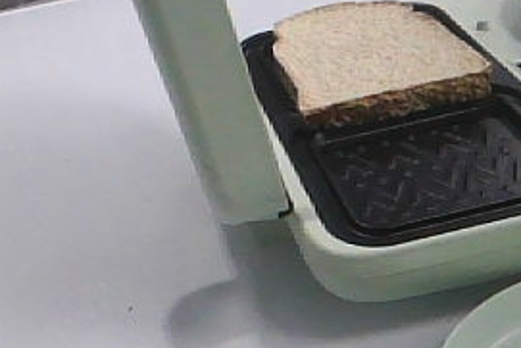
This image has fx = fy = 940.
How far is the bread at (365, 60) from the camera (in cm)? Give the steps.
Actual span ≈ 10.4 cm
Edge pixels: (285, 74), (465, 44)
Span in the image = sqrt((465 - 285)^2 + (74 - 44)^2) = 182 px
Distance = focal length * actual span / span in the image = 940 * 10.4 / 182 = 53.7 cm
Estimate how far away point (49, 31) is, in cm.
82.9
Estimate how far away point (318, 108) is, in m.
0.500
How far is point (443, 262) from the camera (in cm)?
42.9
